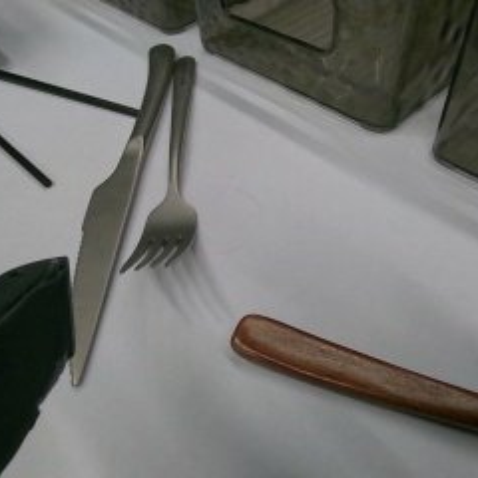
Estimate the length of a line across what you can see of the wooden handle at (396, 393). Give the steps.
Physical span ≈ 1.2 cm
Edges: (392, 407), (405, 370)
Apparent span = sqrt((405 - 392)^2 + (407 - 370)^2) = 39 px
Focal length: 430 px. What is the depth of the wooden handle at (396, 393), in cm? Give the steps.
Distance = focal length * physical span / apparent span = 430 * 1.2 / 39 = 13.2 cm
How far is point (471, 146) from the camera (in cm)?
18.2
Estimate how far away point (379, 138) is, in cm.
21.3
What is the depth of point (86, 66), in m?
0.296
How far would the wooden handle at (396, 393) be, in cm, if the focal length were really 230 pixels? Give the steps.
Distance = focal length * physical span / apparent span = 230 * 1.2 / 39 = 7.1 cm
